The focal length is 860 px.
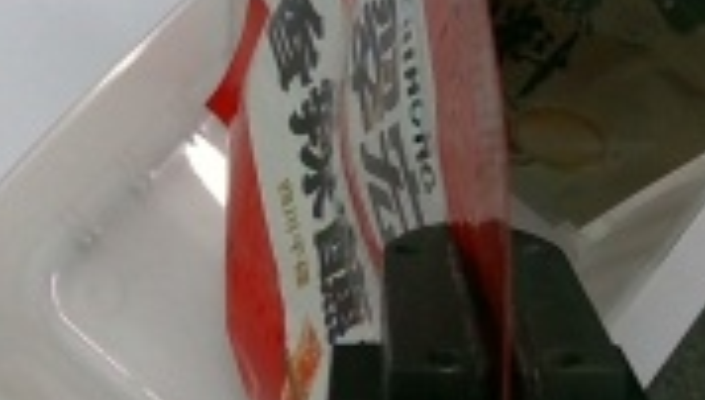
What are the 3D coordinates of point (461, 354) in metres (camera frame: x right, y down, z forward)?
(0.010, 0.014, 0.080)

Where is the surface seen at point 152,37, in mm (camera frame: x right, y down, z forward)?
(-56, -45, 246)

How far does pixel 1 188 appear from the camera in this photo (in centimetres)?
23.4

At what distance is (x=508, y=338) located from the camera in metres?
0.082

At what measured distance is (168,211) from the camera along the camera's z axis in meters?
0.289

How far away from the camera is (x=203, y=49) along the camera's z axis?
0.273 m

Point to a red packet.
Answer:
(346, 124)

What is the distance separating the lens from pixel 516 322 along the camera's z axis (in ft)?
0.277

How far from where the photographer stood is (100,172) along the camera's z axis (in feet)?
0.914

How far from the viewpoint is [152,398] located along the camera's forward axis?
0.896ft

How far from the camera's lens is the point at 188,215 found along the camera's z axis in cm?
28.9
